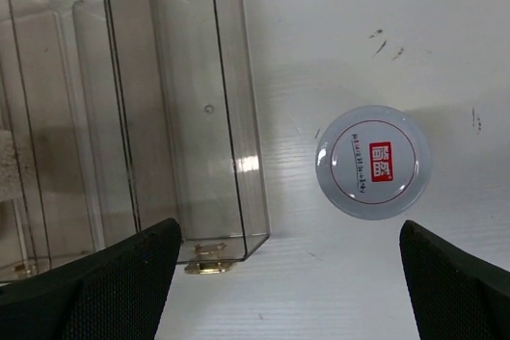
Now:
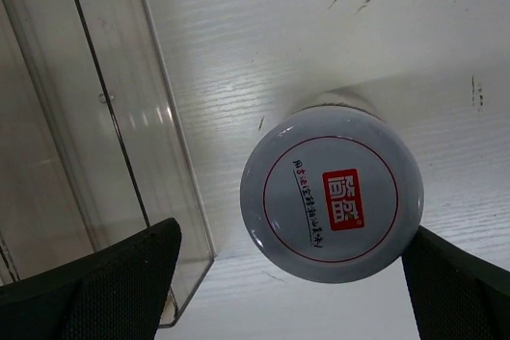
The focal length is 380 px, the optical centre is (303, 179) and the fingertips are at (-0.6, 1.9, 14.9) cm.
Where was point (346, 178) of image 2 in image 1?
[384, 147]
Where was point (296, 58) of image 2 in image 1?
[347, 89]
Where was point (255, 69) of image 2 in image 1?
[317, 97]
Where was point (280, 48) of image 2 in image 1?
[335, 82]
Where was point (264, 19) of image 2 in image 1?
[326, 63]
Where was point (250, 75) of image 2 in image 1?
[312, 100]
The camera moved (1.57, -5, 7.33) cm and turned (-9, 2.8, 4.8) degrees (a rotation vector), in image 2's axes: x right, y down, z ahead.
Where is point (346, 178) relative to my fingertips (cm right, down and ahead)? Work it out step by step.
Match in image 1: (384, 147)
Lens distortion: small
With the camera's turn undone = (384, 147) rotated by (9, -2.8, -4.8) degrees = (361, 80)
Shift in y = 80 - 178 = -98 px
Pixels from centre = 80 - 179 = -99 px
Depth = (focal length * move down - pixels from centre * move ahead) / shift = (380 * (-5) - (-99) * 7.33) / (-98) = (-1900 - (-725.67)) / (-98) = -1174.33 / (-98) = 12.0 cm
Right of the camera = (x - centre x) * depth / focal length = (346 - 303) * 12.0 / 380 = 1.4 cm
Down from the camera = (y - centre y) * depth / focal length = (178 - 179) * 12.0 / 380 = 0.0 cm
From the fingertips = (right, down, depth) - fingertips = (1.4, 0.0, 12.0) - (-0.6, 1.9, 14.9) = (2.0, -1.9, -2.9) cm
Would closing now pinch that exact spot? no
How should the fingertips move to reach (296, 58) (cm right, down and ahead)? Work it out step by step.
Match in image 1: (347, 89)
Lens distortion: small
With the camera's turn undone = (347, 89) rotated by (9, -2.8, -4.8) degrees = (319, 21)
Shift in y = 21 - 58 = -37 px
Pixels from centre = 21 - 179 = -158 px
Depth = (focal length * move down - pixels from centre * move ahead) / shift = (380 * (-5) - (-158) * 7.33) / (-37) = (-1900 - (-1158.14)) / (-37) = -741.86 / (-37) = 20.1 cm
Right of the camera = (x - centre x) * depth / focal length = (296 - 303) * 20.1 / 380 = -0.4 cm
Down from the camera = (y - centre y) * depth / focal length = (58 - 179) * 20.1 / 380 = -6.4 cm
From the fingertips = (right, down, depth) - fingertips = (-0.4, -6.4, 20.1) - (-0.6, 1.9, 14.9) = (0.2, -8.3, 5.2) cm
Would closing now pinch that exact spot? no
